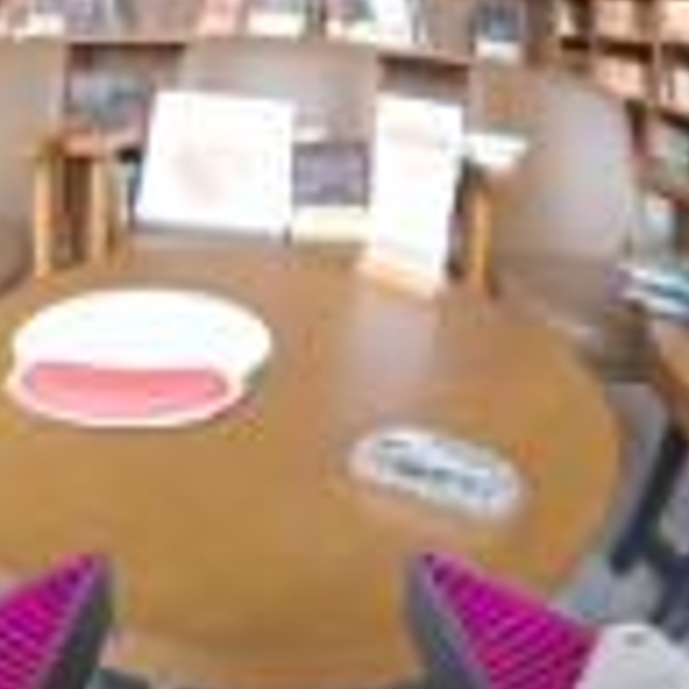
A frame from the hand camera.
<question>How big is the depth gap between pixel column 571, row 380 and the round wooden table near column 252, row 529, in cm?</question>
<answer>22.1 cm</answer>
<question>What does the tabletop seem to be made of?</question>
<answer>It seems to be made of wood.</answer>
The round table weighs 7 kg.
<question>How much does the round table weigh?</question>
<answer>7 kg</answer>
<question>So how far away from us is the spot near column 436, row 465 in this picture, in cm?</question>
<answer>41.5 cm</answer>
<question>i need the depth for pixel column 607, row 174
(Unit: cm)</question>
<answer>135.5 cm</answer>
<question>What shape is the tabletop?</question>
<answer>Rounded, like a circle or oval.</answer>
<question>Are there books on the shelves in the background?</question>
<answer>Yes, there are books on the shelves.</answer>
